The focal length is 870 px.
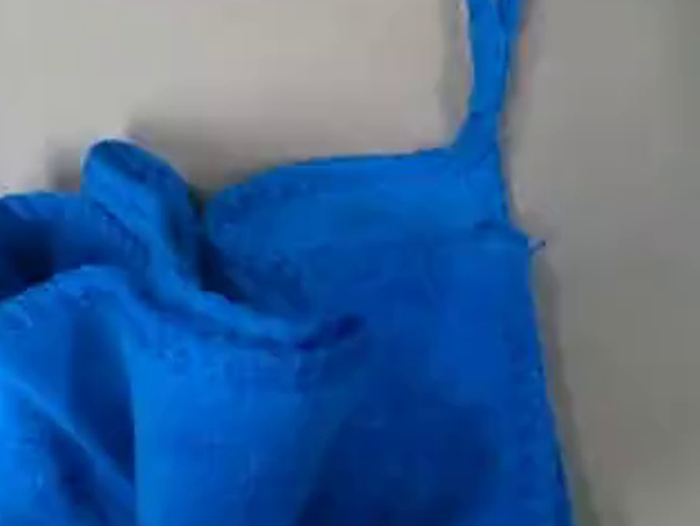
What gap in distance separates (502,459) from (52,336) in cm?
7.8

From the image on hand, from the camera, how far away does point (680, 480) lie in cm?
15.2

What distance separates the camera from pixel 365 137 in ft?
0.484

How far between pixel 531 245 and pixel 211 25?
6.5cm

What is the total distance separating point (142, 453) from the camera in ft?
0.432

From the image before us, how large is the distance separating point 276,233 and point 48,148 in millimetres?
45

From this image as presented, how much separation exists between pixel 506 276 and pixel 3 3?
100 millimetres

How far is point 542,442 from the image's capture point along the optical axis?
15.1 centimetres

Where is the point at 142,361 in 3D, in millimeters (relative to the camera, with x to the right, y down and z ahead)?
(-32, 15, 132)

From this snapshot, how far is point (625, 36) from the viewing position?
144 mm

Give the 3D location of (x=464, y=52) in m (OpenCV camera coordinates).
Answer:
(0.019, -0.035, 0.145)

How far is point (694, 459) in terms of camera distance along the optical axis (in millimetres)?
152

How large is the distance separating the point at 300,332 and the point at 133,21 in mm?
62

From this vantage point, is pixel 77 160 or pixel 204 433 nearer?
pixel 204 433

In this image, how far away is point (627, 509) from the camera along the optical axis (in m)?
0.153

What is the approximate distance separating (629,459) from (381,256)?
0.179ft

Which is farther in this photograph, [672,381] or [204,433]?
[672,381]

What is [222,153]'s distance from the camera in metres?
0.149

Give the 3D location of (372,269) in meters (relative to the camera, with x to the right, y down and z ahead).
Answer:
(0.003, 0.001, 0.147)

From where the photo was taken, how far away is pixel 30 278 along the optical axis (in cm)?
14.3
